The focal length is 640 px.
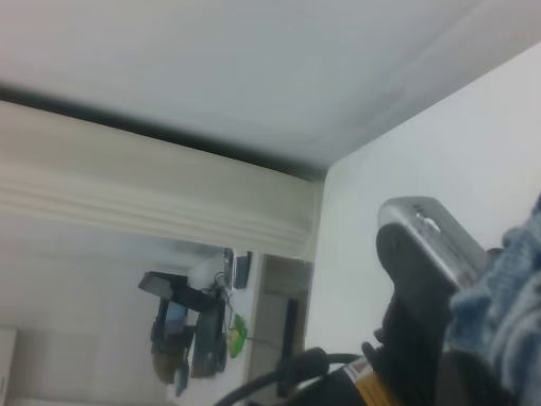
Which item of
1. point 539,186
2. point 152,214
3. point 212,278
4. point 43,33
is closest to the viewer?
point 539,186

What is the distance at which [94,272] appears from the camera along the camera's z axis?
122.03 inches

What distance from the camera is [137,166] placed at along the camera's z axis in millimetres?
1002

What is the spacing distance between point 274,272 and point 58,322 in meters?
1.564

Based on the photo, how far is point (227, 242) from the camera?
3.726ft

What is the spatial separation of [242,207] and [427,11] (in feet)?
1.714

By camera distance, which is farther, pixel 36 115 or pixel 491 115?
pixel 36 115

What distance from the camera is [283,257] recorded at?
1179mm

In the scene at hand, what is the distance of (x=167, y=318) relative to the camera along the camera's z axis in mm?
2704

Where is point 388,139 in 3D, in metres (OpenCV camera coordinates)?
(0.152, -0.081, 0.837)

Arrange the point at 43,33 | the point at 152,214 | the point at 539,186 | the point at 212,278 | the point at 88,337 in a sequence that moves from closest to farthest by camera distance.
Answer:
1. the point at 539,186
2. the point at 43,33
3. the point at 152,214
4. the point at 212,278
5. the point at 88,337

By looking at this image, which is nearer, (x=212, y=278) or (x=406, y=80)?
(x=406, y=80)

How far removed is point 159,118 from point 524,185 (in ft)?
1.979

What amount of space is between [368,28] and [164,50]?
0.803 ft

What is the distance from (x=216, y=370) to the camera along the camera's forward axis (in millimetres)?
2029

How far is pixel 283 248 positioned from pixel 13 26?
1.914 feet

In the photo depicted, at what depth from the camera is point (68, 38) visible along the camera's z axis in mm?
765

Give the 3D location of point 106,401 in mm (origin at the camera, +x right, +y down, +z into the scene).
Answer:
(-770, 935, 3026)

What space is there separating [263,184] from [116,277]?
2.184 m

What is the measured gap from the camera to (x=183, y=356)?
2.573 m

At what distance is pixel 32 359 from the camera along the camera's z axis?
2.985 metres

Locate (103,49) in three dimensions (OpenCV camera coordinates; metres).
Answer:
(-0.199, -0.183, 0.781)

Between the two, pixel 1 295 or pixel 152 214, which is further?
pixel 1 295
